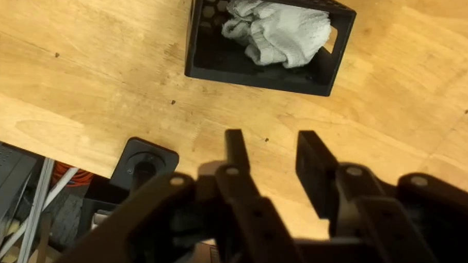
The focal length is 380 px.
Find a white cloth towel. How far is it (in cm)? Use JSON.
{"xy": [280, 30], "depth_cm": 36.1}
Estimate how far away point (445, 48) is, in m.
0.470
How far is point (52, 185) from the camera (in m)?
1.545
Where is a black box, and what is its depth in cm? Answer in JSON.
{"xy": [219, 63], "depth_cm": 36.8}
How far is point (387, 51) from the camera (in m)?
0.470
